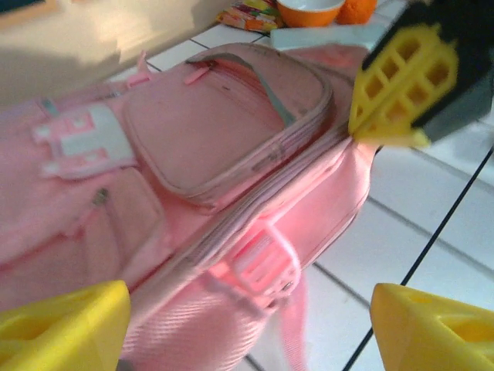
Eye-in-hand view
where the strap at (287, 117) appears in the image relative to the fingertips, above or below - above
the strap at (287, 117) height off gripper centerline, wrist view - 0.8 inches up
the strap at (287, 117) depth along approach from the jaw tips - 5.7 inches
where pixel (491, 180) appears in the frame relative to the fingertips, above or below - above
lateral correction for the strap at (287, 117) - 1.1 inches to the right
